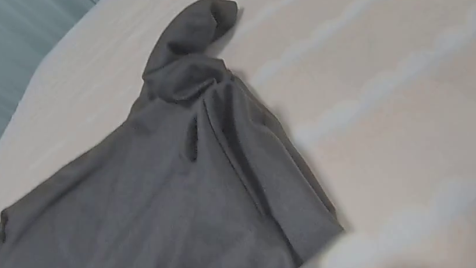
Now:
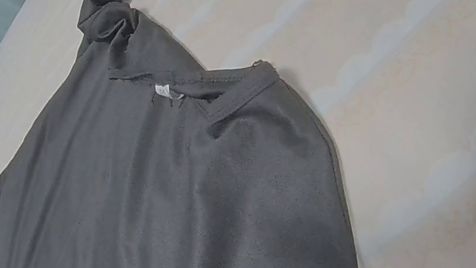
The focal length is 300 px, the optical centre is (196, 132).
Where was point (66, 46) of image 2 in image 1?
[117, 87]
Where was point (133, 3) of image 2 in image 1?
[224, 59]
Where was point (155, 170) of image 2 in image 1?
out of view
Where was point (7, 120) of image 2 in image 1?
[32, 147]
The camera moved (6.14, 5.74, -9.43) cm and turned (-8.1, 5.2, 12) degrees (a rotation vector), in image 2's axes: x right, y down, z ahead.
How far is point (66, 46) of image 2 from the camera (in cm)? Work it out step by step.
In image 1: (117, 87)
Lens distortion: too large to triangulate
Estimated depth ≈ 49.0 cm
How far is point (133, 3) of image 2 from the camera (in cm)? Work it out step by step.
In image 1: (224, 59)
Lens distortion: too large to triangulate
Estimated depth ≈ 36.5 cm
